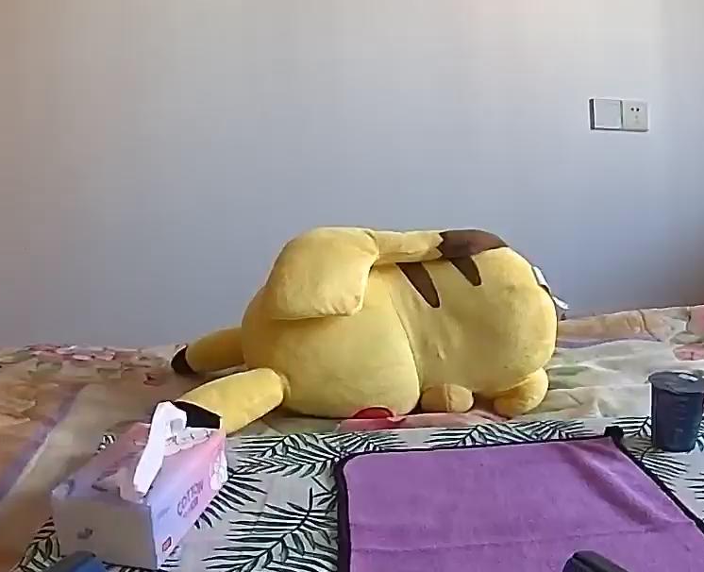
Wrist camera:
Which is at a greater distance from the camera, the spot at (207, 232) or the spot at (588, 414)? Reply in plain English.
The farther one is the spot at (207, 232).

The spot at (13, 332) and the spot at (71, 160): distance in metres? Reply in plain English.
About 0.51 m, straight-line.

Say the depth of the spot at (532, 484). Use metres. Reply in plain English.
Roughly 0.55 m from the viewpoint.

How far is it from the spot at (618, 85) over to the spot at (207, 232) in metres? Reply in plain English.
Estimated: 1.14 m.

So how far away from us is the spot at (13, 332) in this picture in metres? Reply in plain English.
Maybe 1.80 m.

Depth to the spot at (257, 15), please. Use metres. Reply in plain English.
1.67 m, roughly.

camera to the spot at (618, 85) distance pls
Use metres. Reply in plain English.
1.71 m, roughly.

